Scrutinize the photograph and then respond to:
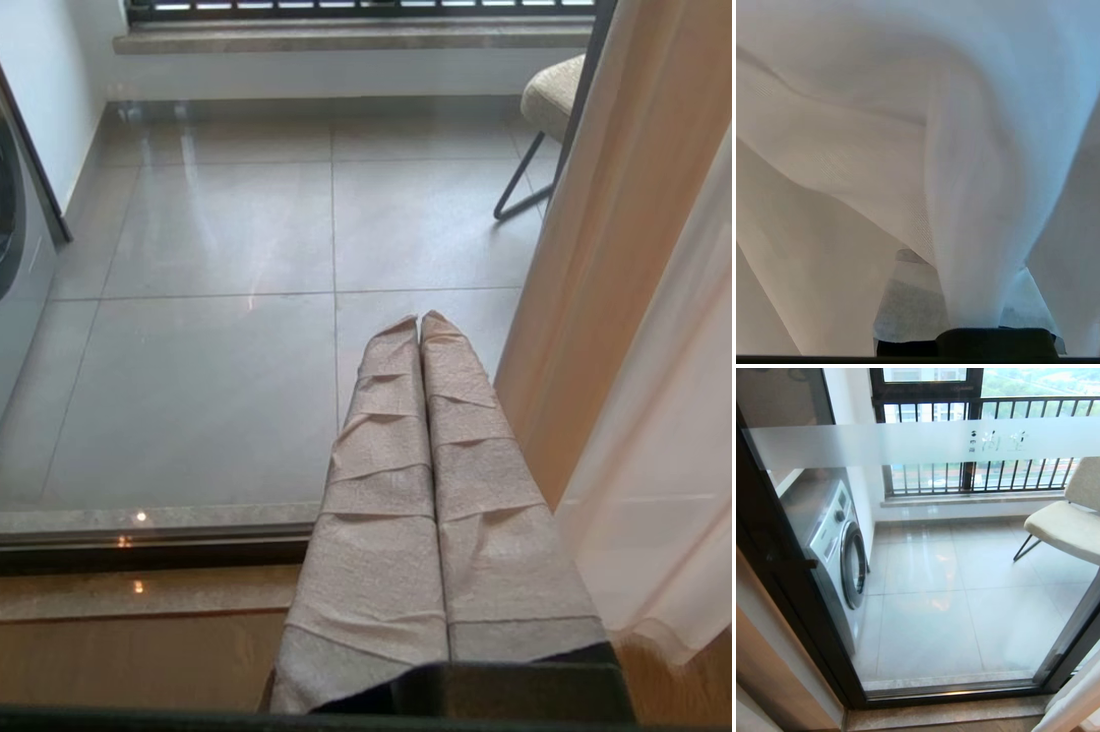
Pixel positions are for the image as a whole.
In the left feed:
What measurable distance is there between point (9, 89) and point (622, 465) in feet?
4.473

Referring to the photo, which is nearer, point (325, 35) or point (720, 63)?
point (720, 63)

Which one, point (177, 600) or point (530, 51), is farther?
point (530, 51)

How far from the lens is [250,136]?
6.402 feet

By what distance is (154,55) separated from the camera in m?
1.832

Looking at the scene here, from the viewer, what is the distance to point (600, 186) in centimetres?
37.9

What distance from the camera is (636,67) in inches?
12.92

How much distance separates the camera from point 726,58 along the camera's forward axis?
33.9 cm

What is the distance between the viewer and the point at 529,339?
1.581 ft

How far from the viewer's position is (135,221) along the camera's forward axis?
1.718 m

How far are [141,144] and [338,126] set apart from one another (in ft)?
1.898

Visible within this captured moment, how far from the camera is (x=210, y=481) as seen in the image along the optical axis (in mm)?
1282

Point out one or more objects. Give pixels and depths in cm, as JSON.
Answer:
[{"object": "wooden floor", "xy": [117, 652], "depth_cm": 107.9}, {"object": "door sill", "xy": [117, 594], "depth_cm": 113.5}]

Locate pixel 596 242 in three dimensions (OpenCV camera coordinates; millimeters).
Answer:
(144, -76, 411)

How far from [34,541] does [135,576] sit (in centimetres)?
18.8

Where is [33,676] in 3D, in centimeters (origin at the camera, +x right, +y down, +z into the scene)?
(-53.7, 50.2, 105.2)

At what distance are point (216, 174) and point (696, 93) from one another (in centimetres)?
164.8

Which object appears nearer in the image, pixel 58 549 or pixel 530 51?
pixel 58 549
